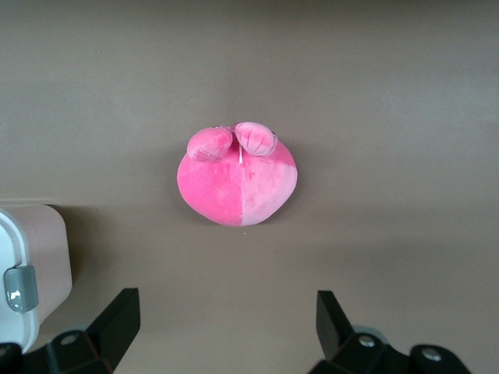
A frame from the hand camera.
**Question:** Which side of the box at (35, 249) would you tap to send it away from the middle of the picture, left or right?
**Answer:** right

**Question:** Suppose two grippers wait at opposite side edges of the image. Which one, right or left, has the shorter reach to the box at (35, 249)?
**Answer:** left

